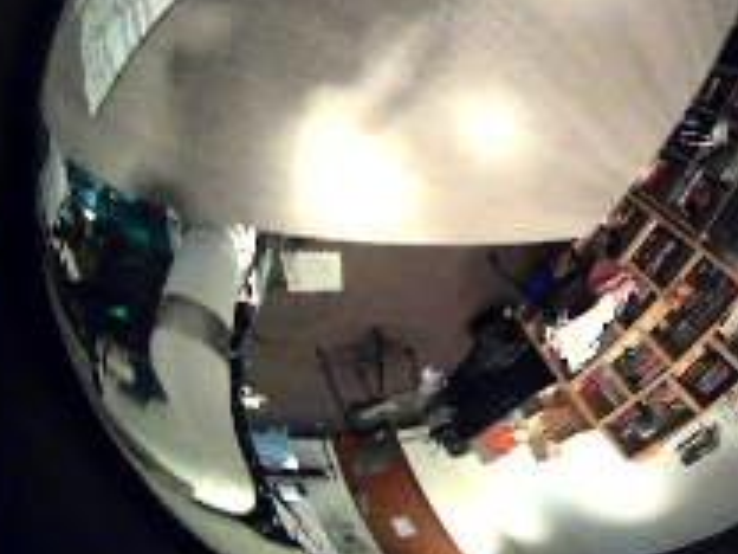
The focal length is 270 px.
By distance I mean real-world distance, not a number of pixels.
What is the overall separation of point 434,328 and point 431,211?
188.6 cm

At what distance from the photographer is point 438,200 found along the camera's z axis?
10.39 inches

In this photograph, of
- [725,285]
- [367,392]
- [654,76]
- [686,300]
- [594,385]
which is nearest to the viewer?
[654,76]

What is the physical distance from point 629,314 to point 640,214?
0.764m

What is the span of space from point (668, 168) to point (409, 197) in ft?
6.780

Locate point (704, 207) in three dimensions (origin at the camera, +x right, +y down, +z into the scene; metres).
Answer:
(1.993, -0.207, 0.728)

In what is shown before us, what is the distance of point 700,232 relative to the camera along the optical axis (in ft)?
2.355

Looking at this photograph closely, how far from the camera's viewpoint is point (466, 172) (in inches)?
9.42

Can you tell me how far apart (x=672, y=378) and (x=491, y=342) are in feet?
4.122

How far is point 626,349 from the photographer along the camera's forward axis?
1.355 m

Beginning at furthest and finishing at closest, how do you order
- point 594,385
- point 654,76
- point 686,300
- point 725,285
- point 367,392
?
1. point 367,392
2. point 594,385
3. point 686,300
4. point 725,285
5. point 654,76

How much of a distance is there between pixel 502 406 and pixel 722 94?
3.088 meters

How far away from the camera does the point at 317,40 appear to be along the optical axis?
15.2 cm

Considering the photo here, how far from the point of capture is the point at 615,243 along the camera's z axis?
140.8 centimetres

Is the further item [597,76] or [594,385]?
[594,385]

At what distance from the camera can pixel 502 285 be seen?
181.2cm

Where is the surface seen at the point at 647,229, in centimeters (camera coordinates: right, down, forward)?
(169.3, -14.6, 105.7)

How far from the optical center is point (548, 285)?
1.749 meters

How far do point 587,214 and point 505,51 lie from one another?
309mm

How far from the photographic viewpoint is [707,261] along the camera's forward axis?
0.760 meters

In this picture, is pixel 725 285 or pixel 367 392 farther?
pixel 367 392

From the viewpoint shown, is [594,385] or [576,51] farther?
[594,385]

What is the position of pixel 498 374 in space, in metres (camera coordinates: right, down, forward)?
(1.037, 0.945, 2.305)
